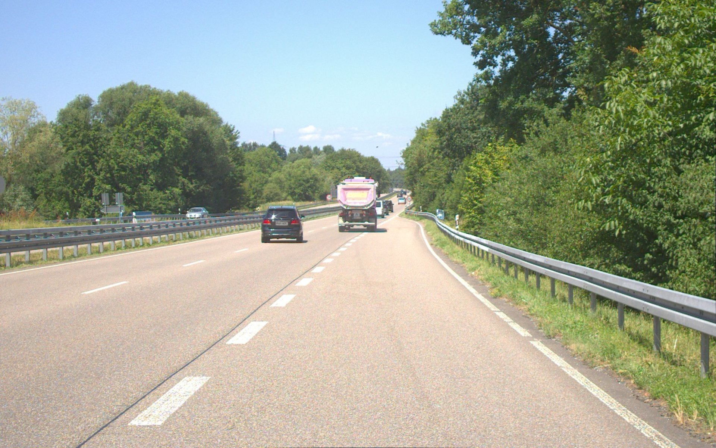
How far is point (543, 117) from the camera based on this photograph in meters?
36.9

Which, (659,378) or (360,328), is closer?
(659,378)

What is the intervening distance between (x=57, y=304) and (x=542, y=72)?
69.3 feet

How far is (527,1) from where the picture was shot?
3767 cm

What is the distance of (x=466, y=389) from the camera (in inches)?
444

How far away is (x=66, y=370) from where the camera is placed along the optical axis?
12.5m

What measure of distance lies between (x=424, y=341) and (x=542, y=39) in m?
25.5

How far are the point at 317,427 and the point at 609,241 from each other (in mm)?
13153

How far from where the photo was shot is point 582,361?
13523 mm

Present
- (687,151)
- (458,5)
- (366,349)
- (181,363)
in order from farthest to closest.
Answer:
(458,5)
(687,151)
(366,349)
(181,363)

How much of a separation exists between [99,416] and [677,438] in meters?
4.24

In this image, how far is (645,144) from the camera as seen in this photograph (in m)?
21.2

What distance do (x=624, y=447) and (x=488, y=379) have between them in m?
3.38

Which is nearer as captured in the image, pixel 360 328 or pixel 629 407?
pixel 629 407

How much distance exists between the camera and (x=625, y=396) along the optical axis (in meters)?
10.9

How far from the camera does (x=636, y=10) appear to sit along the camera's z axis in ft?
90.0

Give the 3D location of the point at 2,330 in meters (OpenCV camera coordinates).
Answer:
(-4.63, 1.45, 16.74)

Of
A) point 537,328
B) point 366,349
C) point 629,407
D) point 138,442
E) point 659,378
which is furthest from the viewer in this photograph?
point 537,328

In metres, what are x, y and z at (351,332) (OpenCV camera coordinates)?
(-0.05, 1.47, 16.68)

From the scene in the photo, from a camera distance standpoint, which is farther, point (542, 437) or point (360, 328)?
point (360, 328)

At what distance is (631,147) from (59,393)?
1076cm

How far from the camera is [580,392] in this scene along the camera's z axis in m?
11.3

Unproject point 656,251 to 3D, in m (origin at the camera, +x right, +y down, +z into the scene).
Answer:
(4.68, 0.48, 19.87)
